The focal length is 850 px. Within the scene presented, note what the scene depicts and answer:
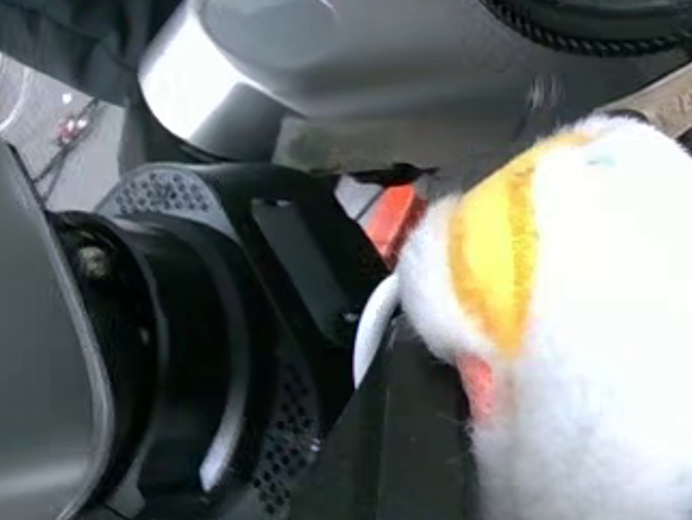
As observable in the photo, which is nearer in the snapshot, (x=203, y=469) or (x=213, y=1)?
(x=203, y=469)

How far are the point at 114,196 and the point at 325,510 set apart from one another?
22.0 centimetres

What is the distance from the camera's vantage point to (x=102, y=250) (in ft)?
0.60

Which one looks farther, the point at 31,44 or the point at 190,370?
the point at 31,44

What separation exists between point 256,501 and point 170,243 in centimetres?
6.2

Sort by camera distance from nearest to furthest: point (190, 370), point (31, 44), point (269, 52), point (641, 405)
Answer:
1. point (641, 405)
2. point (190, 370)
3. point (269, 52)
4. point (31, 44)

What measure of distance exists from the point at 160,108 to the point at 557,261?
0.992 feet

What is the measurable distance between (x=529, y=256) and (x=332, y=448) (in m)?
0.02

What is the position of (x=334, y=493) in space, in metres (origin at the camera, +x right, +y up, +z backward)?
(-0.001, -0.019, -0.069)

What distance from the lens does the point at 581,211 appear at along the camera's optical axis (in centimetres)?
6.5

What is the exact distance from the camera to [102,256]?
0.600 feet

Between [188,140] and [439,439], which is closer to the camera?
[439,439]

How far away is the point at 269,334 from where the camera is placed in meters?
0.20

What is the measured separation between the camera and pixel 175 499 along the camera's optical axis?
7.38 inches

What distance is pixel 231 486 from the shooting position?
0.19 metres

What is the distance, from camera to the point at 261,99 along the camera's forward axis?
1.085 ft

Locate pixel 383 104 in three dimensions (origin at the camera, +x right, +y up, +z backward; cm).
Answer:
(1.7, 6.6, -36.1)

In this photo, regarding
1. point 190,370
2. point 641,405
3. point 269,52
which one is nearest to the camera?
point 641,405

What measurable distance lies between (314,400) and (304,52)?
0.19 m

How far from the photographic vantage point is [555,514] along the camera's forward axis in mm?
64

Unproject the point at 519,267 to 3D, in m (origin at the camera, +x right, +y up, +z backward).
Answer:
(0.014, -0.001, -0.067)

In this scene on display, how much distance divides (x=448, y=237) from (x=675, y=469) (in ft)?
0.09

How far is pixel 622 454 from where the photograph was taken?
0.202 feet
